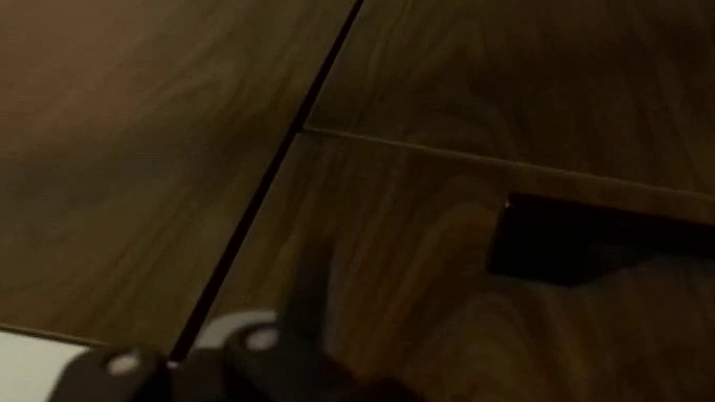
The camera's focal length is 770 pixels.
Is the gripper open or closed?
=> It's not clear, because the gripper is dark, blurry and only partly in view.
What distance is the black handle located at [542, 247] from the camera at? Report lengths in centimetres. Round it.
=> Around 29 centimeters.
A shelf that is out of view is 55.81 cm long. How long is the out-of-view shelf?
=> The shelf is 55.81 cm long.
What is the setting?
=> Dimly lit wood-grain furniture panels
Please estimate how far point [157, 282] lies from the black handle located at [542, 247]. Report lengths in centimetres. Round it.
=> Around 14 centimeters.
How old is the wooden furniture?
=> The photo can't show how old the furniture is.
